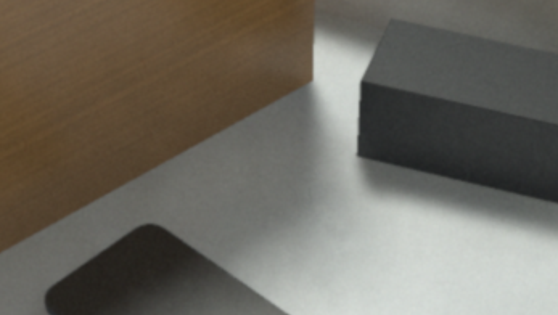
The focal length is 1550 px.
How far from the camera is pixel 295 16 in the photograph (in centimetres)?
80.2

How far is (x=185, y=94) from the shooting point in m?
0.776

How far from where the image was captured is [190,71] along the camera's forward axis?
769 millimetres

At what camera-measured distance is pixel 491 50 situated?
780 millimetres

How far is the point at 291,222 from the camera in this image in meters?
0.761
